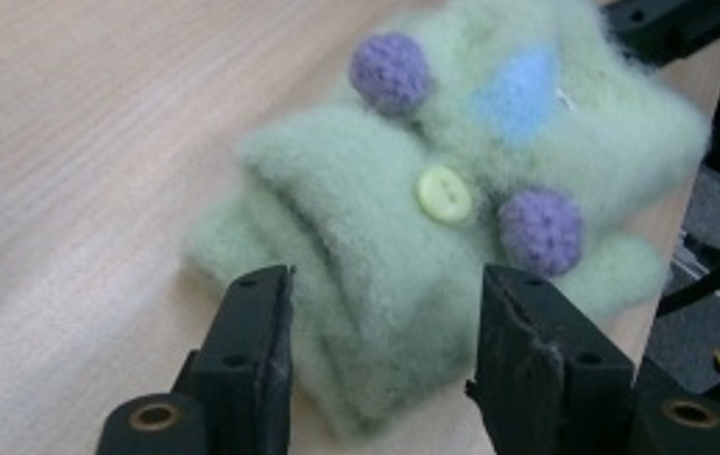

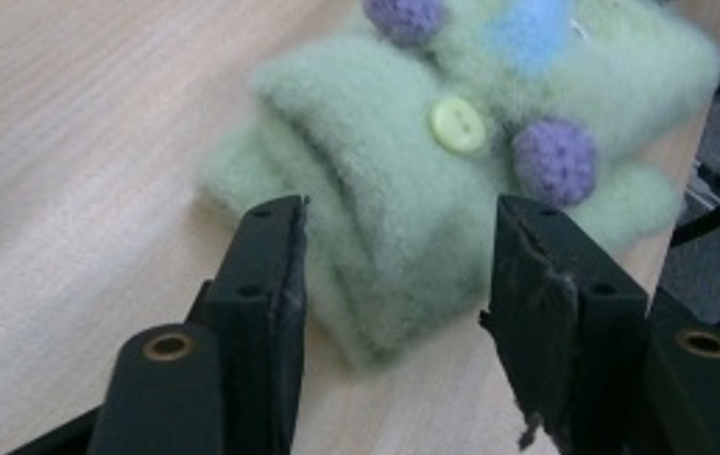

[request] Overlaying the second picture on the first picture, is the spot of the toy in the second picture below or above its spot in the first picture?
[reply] Above
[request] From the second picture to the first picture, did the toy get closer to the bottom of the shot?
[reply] Yes
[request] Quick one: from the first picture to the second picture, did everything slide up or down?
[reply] Up
